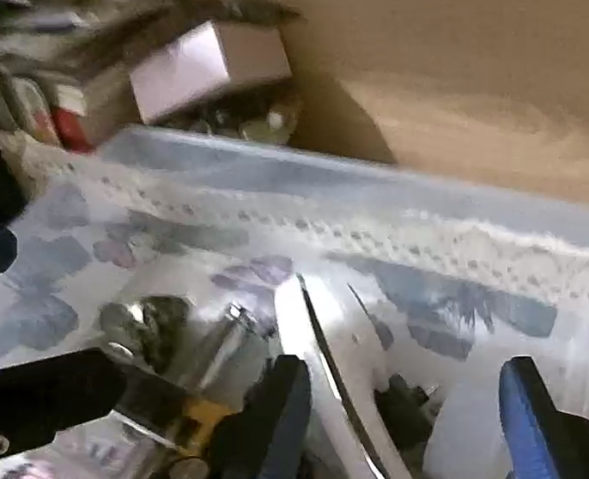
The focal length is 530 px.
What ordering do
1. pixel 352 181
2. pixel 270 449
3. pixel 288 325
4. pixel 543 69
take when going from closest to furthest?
pixel 270 449, pixel 288 325, pixel 352 181, pixel 543 69

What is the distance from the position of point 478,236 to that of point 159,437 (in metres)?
0.184

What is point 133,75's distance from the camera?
0.997 ft

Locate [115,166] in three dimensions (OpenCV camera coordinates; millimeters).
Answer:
(-109, -43, 307)

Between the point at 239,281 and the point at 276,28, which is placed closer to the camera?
the point at 239,281

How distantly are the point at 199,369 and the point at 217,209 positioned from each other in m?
0.103

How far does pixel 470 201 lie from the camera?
0.209 m

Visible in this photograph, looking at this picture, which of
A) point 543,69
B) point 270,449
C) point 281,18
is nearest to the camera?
point 270,449

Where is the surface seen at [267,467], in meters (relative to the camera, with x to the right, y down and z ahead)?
(-0.006, 0.038, 0.083)

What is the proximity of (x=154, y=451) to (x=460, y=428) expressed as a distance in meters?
0.124

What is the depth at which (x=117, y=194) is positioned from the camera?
31.2 centimetres

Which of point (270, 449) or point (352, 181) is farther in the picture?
point (352, 181)

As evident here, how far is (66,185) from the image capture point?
328 mm

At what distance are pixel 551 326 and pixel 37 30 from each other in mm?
329

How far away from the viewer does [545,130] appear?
0.280 m

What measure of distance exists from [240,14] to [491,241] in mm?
192

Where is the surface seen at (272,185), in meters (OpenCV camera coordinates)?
(-0.011, -0.027, 0.266)

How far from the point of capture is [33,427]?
0.103m

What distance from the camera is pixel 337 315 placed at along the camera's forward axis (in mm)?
200

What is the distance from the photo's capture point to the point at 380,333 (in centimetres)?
24.1

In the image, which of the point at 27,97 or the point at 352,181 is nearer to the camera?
the point at 352,181

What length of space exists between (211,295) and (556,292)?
0.578 ft

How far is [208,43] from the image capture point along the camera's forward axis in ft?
0.896
